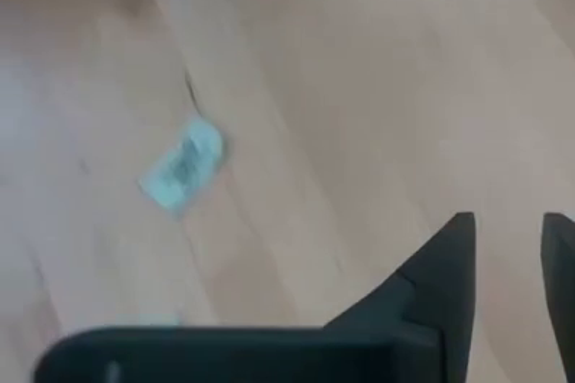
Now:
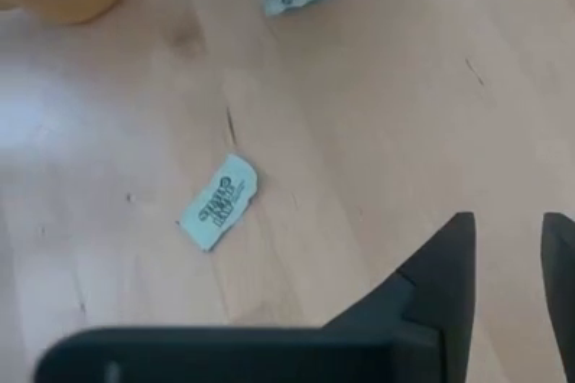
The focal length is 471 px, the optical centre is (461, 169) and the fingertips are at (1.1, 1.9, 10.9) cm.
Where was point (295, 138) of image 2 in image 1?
[259, 101]
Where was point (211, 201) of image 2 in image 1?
[175, 165]
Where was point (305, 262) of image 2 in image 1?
[276, 221]
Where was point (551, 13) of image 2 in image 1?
out of view
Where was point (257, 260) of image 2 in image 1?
[227, 222]
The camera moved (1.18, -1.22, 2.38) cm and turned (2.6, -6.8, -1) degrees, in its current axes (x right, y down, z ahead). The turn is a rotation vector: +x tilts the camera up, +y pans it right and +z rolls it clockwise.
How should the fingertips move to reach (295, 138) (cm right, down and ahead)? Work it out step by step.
In image 1: (259, 101)
Lens distortion: small
Corrected for the turn = (259, 101) rotated by (-2.6, 6.8, 1) degrees = (324, 122)
Disparity in x = 324 - 295 = 29 px
Pixels from centre = 324 - 461 = -137 px
Depth = (focal length * move right - pixels from centre * move ahead) / disparity = (471 * 1.18 - (-137) * 2.38) / 29 = (555.78 - (-326.06)) / 29 = 881.84 / 29 = 30.4 cm
Right of the camera = (x - centre x) * depth / focal length = (295 - 461) * 30.4 / 471 = -10.7 cm
Down from the camera = (y - centre y) * depth / focal length = (138 - 169) * 30.4 / 471 = -2.0 cm
Offset = (right, down, depth) - fingertips = (-10.7, -2.0, 30.4) - (1.1, 1.9, 10.9) = (-11.8, -3.9, 19.5) cm
Would the fingertips close on that exact spot? no
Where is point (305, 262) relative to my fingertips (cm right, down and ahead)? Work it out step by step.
In image 1: (276, 221)
Lens distortion: small
Corrected for the turn = (276, 221) rotated by (-2.6, 6.8, 1) degrees = (336, 238)
Disparity in x = 336 - 305 = 31 px
Pixels from centre = 336 - 461 = -125 px
Depth = (focal length * move right - pixels from centre * move ahead) / disparity = (471 * 1.18 - (-125) * 2.38) / 31 = (555.78 - (-297.5)) / 31 = 853.28 / 31 = 27.5 cm
Right of the camera = (x - centre x) * depth / focal length = (305 - 461) * 27.5 / 471 = -9.1 cm
Down from the camera = (y - centre y) * depth / focal length = (262 - 169) * 27.5 / 471 = 5.4 cm
Offset = (right, down, depth) - fingertips = (-9.1, 5.4, 27.5) - (1.1, 1.9, 10.9) = (-10.2, 3.5, 16.6) cm
Would the fingertips close on that exact spot? no
